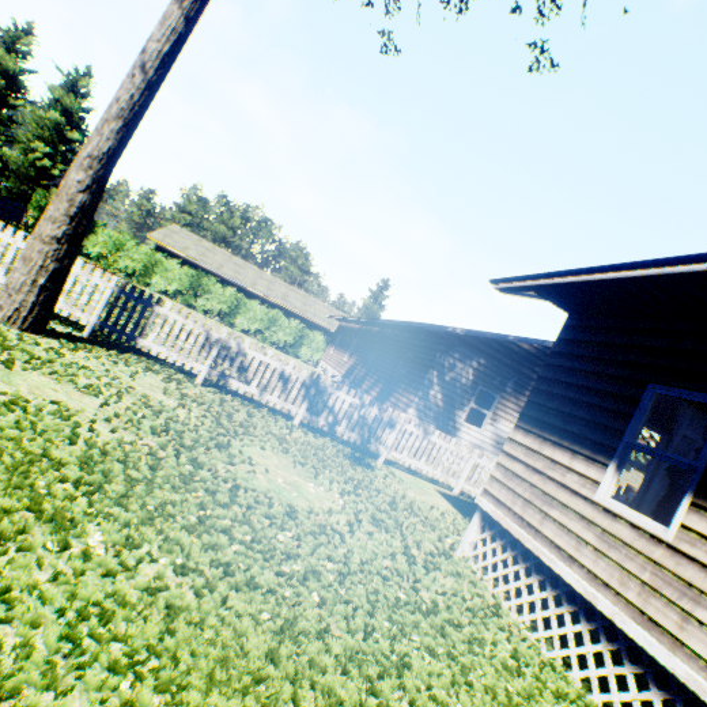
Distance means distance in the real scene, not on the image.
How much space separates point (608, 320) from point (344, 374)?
20.6 m

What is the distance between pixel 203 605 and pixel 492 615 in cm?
393

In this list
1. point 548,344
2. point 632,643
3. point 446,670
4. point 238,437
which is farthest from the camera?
point 548,344

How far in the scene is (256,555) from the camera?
164 inches

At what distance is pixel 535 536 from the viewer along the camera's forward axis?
576cm

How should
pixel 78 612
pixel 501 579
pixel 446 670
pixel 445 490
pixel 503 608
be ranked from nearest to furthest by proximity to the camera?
pixel 78 612
pixel 446 670
pixel 503 608
pixel 501 579
pixel 445 490

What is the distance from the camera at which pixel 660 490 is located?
7.82 meters

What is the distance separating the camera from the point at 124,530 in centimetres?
358

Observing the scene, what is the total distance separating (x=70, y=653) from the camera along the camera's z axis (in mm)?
2409

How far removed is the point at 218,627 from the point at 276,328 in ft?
110

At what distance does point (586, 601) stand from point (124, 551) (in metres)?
4.79

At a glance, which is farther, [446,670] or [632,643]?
[632,643]

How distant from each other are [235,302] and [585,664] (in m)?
33.4

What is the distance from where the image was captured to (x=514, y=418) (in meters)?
16.6

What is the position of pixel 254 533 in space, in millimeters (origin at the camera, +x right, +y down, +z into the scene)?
(-1021, 1898, 4608)

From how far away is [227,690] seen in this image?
8.59ft

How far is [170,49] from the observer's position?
7.92 metres

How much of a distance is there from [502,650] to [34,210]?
38.2 meters

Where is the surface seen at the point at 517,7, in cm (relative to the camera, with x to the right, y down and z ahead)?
(494, -1035, 1294)

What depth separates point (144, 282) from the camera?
1308 inches

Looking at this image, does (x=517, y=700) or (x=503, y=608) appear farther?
(x=503, y=608)

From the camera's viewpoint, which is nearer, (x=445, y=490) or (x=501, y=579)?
(x=501, y=579)

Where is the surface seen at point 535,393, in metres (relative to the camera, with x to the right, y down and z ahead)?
(3.05, 0.68, 7.08)
